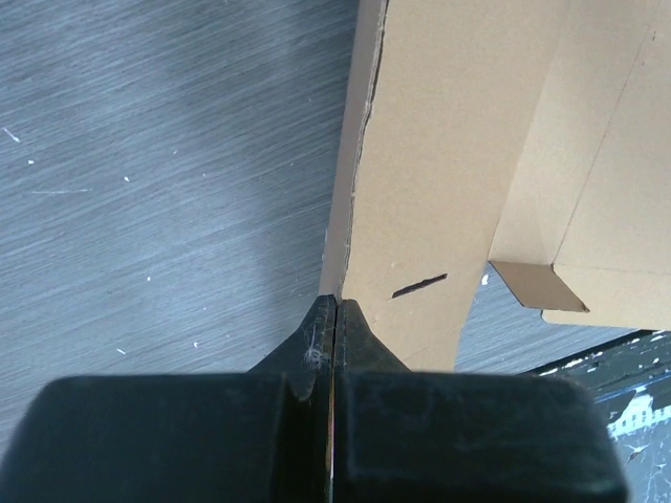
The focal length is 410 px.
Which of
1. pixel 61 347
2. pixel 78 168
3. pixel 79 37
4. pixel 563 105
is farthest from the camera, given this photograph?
pixel 61 347

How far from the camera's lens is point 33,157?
9.92 inches

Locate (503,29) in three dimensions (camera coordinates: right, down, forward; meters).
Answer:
(0.105, -0.140, 0.255)

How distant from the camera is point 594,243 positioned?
0.337m

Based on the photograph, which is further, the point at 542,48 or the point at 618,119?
the point at 618,119

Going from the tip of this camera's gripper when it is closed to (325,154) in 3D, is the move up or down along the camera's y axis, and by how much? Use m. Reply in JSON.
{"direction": "up", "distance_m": 0.083}

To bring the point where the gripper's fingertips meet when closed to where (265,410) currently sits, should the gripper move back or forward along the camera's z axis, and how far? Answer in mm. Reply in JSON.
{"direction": "back", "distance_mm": 113}

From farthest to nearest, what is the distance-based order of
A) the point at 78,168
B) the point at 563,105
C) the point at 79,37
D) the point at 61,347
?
the point at 61,347
the point at 563,105
the point at 78,168
the point at 79,37

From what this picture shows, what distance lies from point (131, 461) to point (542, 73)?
0.318m

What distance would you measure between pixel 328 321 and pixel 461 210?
21.3 cm

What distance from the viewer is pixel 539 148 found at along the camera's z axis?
0.296 m

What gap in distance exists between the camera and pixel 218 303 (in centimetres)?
31.2

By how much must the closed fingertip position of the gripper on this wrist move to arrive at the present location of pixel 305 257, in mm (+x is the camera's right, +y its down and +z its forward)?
(-20, -14, 156)

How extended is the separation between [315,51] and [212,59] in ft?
0.202

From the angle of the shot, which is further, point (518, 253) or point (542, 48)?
point (518, 253)

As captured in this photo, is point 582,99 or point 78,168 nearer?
point 78,168

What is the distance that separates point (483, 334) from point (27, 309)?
36.1 centimetres

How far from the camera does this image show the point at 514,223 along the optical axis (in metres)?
0.317

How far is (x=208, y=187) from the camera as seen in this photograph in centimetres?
27.5

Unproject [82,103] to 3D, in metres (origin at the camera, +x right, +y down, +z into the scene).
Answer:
(-0.152, -0.090, 0.243)

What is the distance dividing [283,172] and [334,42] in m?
0.086

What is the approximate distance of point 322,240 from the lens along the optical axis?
0.302 m

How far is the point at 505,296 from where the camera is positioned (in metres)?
0.349

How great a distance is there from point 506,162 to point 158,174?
0.790ft

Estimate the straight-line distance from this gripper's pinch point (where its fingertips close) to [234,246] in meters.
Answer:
0.163

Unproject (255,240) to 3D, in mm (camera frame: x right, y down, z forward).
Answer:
(-58, -9, 295)

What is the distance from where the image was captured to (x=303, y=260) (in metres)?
0.307
